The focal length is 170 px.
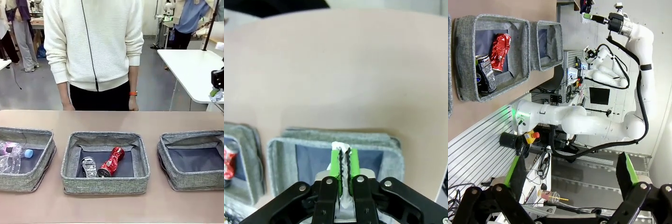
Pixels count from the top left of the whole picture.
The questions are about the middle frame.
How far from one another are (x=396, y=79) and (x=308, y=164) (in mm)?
282

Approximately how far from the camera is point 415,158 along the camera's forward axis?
0.353m

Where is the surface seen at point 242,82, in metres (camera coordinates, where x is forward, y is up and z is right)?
(0.426, 0.082, -0.253)

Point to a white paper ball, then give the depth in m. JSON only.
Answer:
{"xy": [342, 147], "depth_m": 0.144}

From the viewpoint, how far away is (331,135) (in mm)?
352

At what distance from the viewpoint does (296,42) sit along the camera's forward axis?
0.371m

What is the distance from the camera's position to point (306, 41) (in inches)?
14.41

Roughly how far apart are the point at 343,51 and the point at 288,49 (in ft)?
0.433

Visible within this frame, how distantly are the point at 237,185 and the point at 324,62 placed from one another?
496mm

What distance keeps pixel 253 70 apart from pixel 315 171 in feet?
0.993

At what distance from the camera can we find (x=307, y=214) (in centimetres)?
10.1

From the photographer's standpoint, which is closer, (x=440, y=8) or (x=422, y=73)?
(x=422, y=73)

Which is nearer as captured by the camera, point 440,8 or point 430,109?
point 430,109

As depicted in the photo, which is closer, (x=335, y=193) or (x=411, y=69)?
(x=335, y=193)

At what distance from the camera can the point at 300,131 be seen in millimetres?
389

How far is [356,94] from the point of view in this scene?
1.187 ft

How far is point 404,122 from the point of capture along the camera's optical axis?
1.138 feet

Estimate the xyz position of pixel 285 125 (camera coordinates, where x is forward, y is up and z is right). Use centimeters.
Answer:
(41.5, -3.3, -12.4)
